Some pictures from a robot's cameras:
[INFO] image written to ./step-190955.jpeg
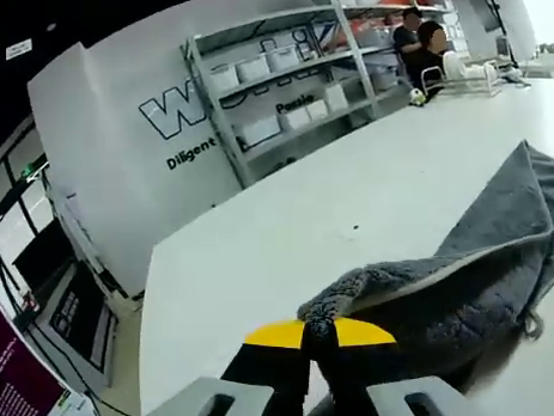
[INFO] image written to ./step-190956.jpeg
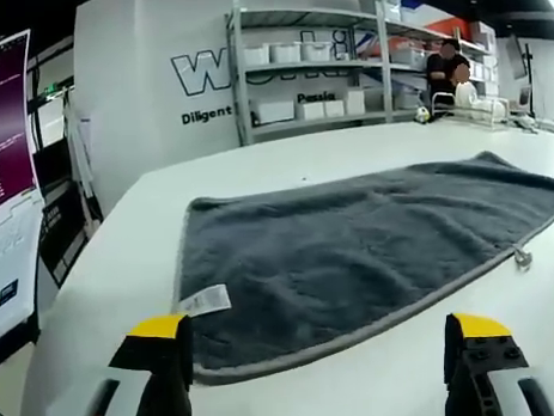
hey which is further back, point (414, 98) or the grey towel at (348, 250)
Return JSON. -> {"result": "point (414, 98)"}
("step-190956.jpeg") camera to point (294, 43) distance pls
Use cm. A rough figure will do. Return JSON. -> {"result_cm": 210}
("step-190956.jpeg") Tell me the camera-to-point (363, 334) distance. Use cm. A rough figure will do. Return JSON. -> {"result_cm": 17}
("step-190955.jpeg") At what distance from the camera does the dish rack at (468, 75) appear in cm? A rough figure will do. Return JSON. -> {"result_cm": 88}
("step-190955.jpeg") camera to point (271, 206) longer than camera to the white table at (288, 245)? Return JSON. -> {"result": true}
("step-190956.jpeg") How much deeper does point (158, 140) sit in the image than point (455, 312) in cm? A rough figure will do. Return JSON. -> {"result_cm": 222}
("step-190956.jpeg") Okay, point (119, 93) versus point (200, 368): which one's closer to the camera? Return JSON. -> {"result": "point (200, 368)"}
